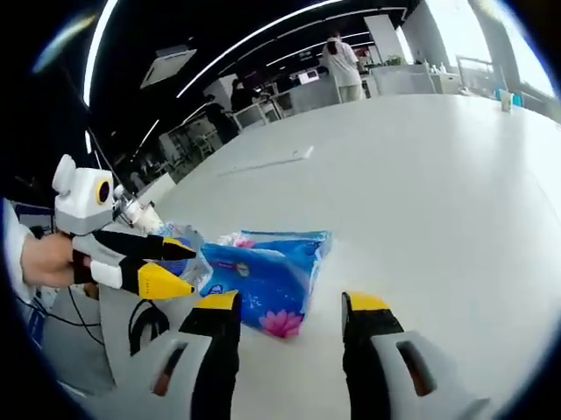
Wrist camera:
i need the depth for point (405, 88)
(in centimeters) 85.5 centimeters
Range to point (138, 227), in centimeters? 31.3 centimeters
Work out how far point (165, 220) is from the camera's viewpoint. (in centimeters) 46.3 centimeters
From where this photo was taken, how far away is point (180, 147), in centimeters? 453.0 centimeters
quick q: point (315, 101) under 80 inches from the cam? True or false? True
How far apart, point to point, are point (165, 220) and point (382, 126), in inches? 25.0 inches
